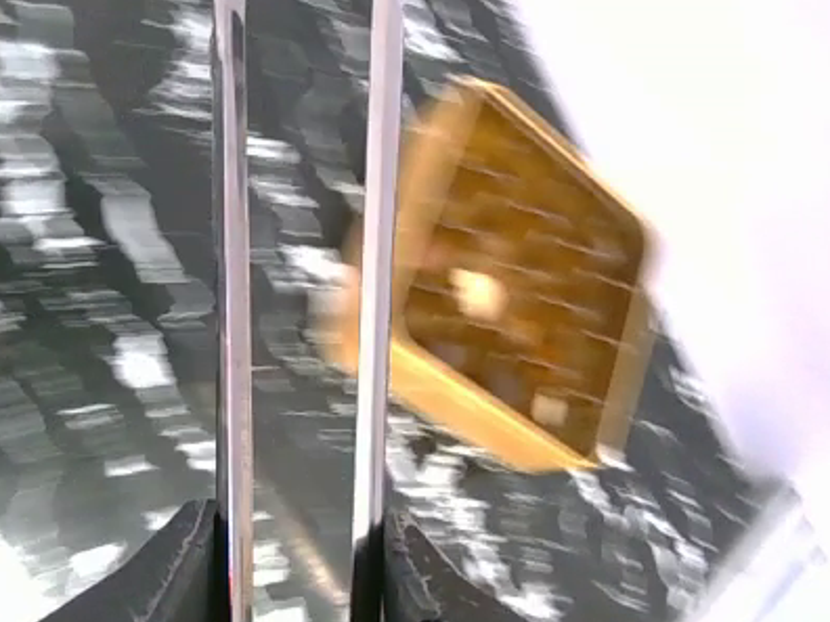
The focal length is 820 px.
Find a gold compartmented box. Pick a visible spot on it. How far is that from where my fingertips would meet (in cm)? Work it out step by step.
Where the fingertips would meet: at (300, 526), depth ~ 14.9 cm
Gold compartmented box: at (520, 306), depth ~ 51.0 cm
Ahead = object depth - fingertip depth = 51.0 - 14.9 = 36.1 cm
Right of the fingertips ~ 13.3 cm
Down from the fingertips ~ -9.0 cm
Distance = sqrt(ahead**2 + right**2 + down**2) = sqrt(36.1**2 + 13.3**2 + (-9.0)**2) = 39.5 cm
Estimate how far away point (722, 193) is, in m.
0.603
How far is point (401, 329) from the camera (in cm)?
46.5
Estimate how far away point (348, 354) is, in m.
0.479
